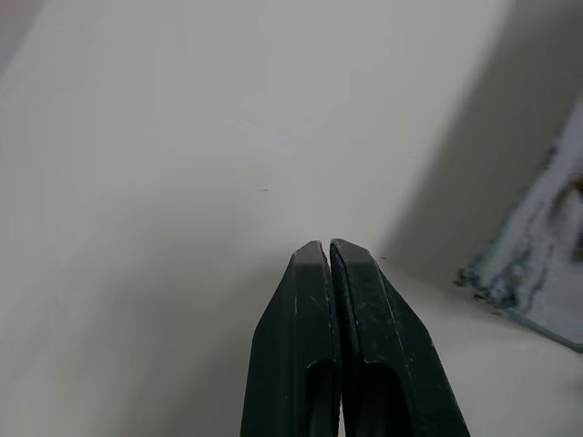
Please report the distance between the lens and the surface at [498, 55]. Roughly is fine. approximately 129 mm
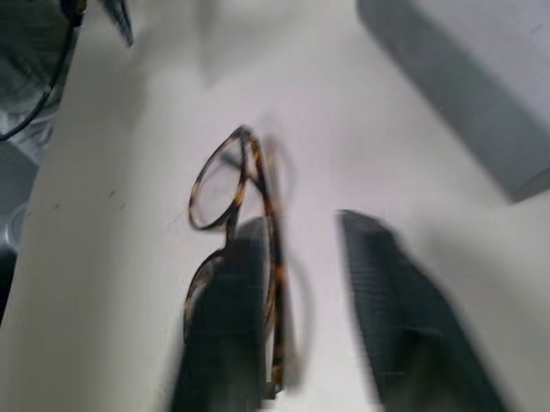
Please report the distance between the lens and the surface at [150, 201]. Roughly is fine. approximately 191 mm
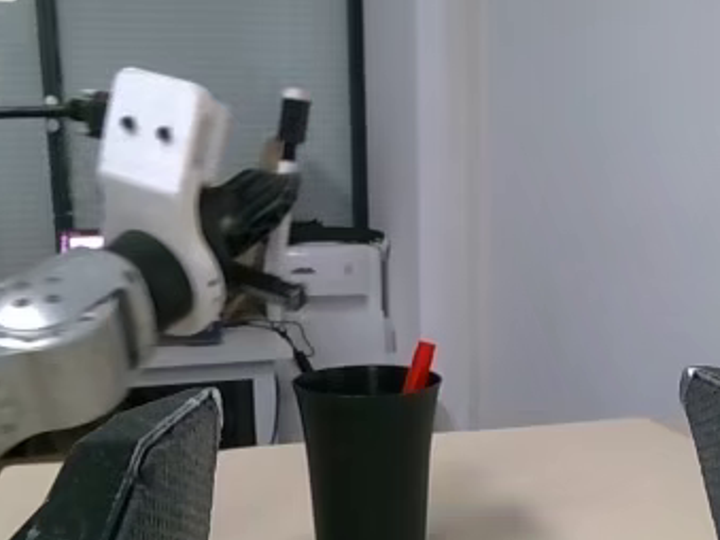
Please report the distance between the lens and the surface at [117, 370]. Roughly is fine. approximately 336 mm
